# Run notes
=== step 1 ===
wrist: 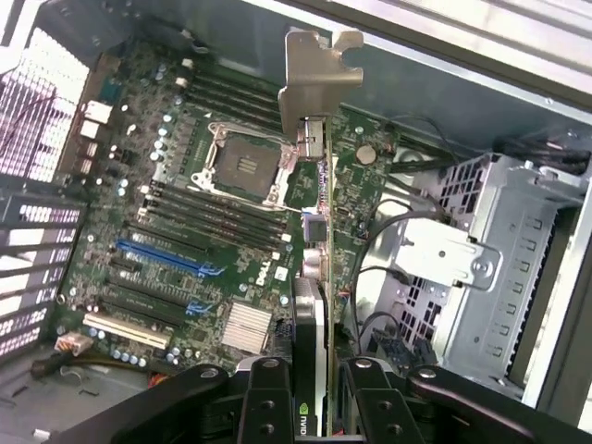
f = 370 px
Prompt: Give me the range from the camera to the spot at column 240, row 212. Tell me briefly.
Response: 37.6 centimeters or so.

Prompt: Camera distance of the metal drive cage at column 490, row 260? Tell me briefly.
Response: About 30.5 centimeters from the camera.

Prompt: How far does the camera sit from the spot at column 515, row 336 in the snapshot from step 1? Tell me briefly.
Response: Estimated at 30.6 centimeters.

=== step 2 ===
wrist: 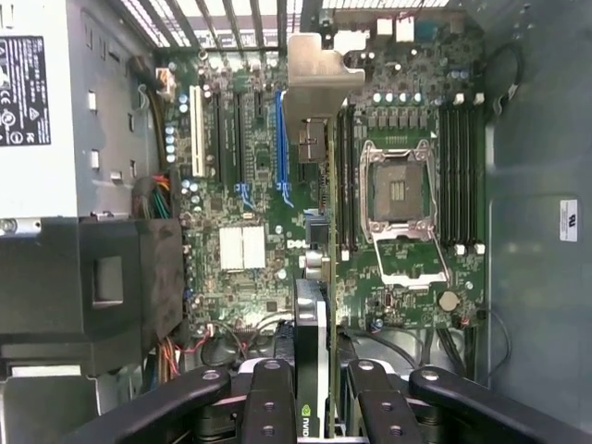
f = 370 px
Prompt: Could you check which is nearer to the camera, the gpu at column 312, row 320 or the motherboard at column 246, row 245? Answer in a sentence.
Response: The gpu is closer.

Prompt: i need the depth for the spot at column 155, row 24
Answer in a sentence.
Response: Its depth is about 30.1 centimeters.

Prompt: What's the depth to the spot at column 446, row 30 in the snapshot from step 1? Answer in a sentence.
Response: The depth is 41.6 centimeters.

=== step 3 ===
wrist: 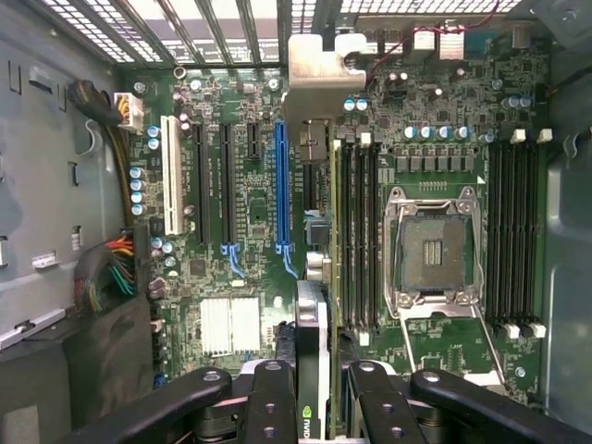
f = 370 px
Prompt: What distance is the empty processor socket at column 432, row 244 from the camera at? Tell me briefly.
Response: About 28.2 centimeters from the camera.

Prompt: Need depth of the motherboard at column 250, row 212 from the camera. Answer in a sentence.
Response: Its depth is about 27.8 centimeters.

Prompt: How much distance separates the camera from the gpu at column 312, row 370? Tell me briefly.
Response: Maybe 13.1 centimeters.

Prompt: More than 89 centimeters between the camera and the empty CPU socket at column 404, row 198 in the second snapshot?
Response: no

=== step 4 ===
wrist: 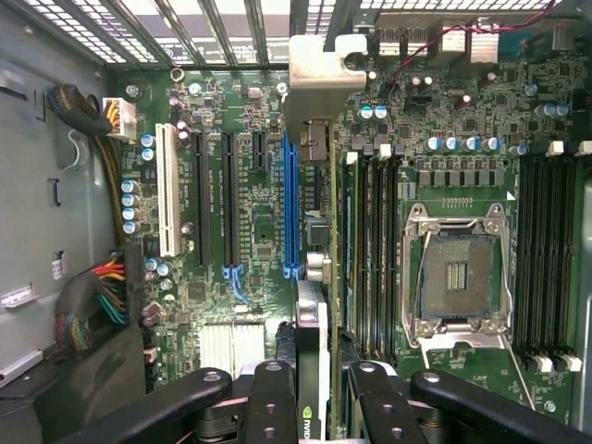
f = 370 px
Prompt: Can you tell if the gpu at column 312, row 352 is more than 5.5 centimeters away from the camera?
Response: yes

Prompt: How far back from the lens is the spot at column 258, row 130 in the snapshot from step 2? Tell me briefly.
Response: 36.2 centimeters or so.

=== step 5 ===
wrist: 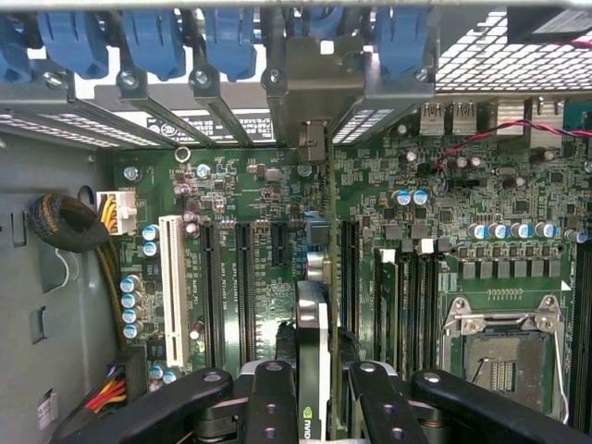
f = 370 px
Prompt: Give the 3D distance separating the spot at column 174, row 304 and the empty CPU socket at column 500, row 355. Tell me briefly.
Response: About 19.8 centimeters, straight-line.

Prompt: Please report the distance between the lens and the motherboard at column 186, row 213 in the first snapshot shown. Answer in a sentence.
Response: It's about 37.5 centimeters away.

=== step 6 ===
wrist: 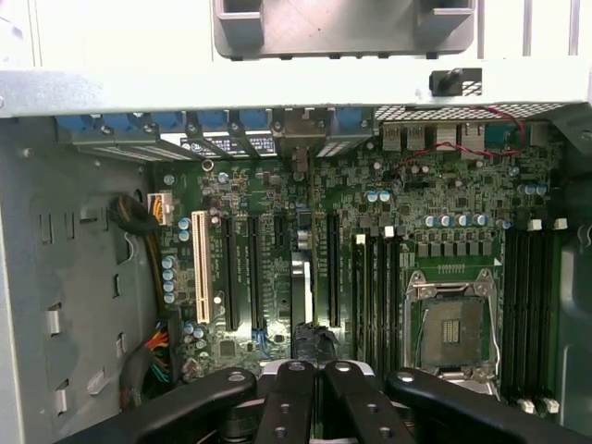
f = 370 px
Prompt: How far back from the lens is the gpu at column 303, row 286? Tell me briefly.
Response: 22.2 centimeters or so.

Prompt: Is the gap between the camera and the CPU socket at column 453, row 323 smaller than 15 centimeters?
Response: no

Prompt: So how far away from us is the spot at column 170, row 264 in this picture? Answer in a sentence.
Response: The depth is 27.9 centimeters.

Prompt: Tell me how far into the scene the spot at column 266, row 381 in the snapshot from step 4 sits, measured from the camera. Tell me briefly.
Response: Close to 9.8 centimeters.

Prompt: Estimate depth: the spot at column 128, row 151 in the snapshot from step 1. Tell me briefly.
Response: Close to 36.9 centimeters.

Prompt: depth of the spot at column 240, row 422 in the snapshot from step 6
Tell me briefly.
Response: Somewhere near 9.3 centimeters.

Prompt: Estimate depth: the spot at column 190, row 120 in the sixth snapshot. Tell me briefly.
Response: Around 17.0 centimeters.

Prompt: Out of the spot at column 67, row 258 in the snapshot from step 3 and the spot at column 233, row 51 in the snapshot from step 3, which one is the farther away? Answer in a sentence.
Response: The spot at column 233, row 51 in the snapshot from step 3 is further away.

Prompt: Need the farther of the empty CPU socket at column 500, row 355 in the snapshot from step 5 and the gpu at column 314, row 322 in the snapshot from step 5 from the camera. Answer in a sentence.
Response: That's the empty CPU socket.

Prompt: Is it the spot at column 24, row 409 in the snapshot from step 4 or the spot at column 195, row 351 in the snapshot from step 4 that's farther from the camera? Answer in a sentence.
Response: It would be the spot at column 195, row 351 in the snapshot from step 4.

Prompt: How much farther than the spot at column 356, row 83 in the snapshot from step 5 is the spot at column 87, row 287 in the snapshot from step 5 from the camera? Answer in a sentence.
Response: It's 9.3 centimeters farther away.

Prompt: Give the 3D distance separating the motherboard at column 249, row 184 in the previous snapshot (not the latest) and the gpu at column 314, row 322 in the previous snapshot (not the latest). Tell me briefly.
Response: Straight line: 10.4 centimeters.

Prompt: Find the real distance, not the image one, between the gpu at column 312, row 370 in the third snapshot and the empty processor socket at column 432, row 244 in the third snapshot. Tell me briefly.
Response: Around 18.5 centimeters, point to point.

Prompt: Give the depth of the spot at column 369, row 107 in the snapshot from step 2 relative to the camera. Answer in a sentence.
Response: It's 36.3 centimeters away.

